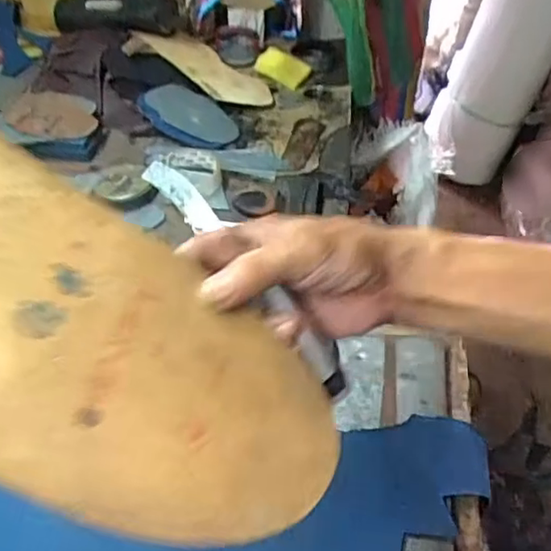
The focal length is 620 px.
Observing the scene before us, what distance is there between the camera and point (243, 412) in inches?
11.93

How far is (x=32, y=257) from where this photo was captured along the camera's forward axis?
1.003 ft

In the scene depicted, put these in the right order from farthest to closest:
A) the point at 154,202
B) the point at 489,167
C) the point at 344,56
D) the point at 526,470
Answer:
the point at 489,167 > the point at 526,470 > the point at 344,56 > the point at 154,202

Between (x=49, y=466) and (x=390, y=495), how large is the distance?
0.284 m

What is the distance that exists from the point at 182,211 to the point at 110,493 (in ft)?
1.694

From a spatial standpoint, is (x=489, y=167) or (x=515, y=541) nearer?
(x=515, y=541)

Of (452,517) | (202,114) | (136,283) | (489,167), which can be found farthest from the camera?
(489,167)

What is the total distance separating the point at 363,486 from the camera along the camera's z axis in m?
0.465

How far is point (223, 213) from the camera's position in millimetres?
760

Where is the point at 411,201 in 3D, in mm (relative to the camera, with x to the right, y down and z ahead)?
(238, -129, 1099)

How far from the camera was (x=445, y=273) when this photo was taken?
0.357 meters

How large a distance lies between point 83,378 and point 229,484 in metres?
0.083

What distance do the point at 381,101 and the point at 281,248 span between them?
81.9cm

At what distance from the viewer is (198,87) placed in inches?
38.18

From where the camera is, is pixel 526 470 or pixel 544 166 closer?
pixel 526 470

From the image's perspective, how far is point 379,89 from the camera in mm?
1050

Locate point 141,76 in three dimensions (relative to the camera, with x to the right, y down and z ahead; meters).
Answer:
(-0.207, -0.306, 0.969)

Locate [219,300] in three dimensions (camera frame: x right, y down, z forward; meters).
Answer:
(-0.029, 0.013, 0.325)

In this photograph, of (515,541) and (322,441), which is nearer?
(322,441)

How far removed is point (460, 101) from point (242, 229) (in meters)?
2.019

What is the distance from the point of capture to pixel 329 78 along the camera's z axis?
108.3cm

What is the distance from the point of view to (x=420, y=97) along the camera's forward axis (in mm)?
2754

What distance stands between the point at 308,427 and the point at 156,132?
69.4 centimetres
